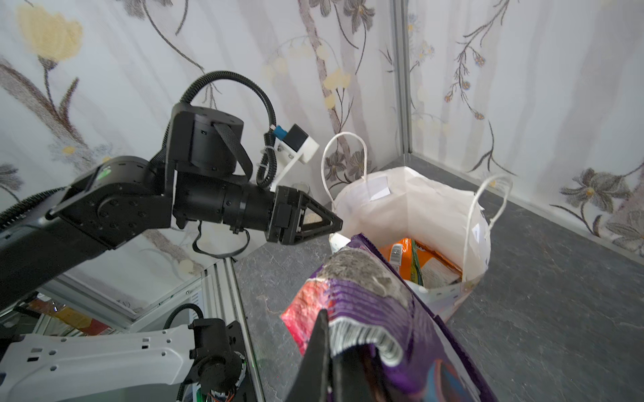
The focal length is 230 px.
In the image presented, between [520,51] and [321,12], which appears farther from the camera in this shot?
[321,12]

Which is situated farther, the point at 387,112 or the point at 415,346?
the point at 387,112

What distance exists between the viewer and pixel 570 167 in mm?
489

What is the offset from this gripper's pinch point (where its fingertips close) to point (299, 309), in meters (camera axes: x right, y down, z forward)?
(-0.011, -0.007, -0.003)

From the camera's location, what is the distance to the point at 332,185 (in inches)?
31.81

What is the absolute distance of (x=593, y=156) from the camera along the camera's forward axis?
449 mm

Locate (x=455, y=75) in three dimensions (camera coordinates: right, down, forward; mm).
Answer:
(332, -294, 607)

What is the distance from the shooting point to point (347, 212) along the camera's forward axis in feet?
1.337

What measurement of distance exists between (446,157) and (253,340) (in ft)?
2.441

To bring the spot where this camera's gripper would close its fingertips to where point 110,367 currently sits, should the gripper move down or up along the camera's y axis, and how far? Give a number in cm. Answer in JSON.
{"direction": "down", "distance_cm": 16.1}

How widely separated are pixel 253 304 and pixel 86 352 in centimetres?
31.8

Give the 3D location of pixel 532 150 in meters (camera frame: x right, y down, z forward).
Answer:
(0.474, -0.094, 0.536)

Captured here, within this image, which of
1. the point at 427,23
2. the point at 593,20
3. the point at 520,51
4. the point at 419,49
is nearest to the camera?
the point at 593,20

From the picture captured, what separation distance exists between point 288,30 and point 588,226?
80.0 centimetres

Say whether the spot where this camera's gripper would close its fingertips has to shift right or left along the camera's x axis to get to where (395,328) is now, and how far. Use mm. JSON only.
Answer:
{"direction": "right", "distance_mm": 24}

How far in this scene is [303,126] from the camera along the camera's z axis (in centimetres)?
66.2

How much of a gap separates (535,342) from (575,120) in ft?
1.318

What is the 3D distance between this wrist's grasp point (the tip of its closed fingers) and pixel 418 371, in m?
0.036

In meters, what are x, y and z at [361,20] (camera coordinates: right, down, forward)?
(0.081, -0.434, 0.609)

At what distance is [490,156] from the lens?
0.631 metres

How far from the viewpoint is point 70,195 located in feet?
0.735

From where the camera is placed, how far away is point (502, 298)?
44.2 centimetres

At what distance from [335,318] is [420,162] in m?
0.807

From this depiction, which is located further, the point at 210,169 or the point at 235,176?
the point at 235,176

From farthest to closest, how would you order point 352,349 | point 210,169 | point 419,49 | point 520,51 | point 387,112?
point 387,112 → point 419,49 → point 520,51 → point 210,169 → point 352,349

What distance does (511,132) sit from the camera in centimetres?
55.8

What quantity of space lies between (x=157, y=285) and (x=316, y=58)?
2.411 feet
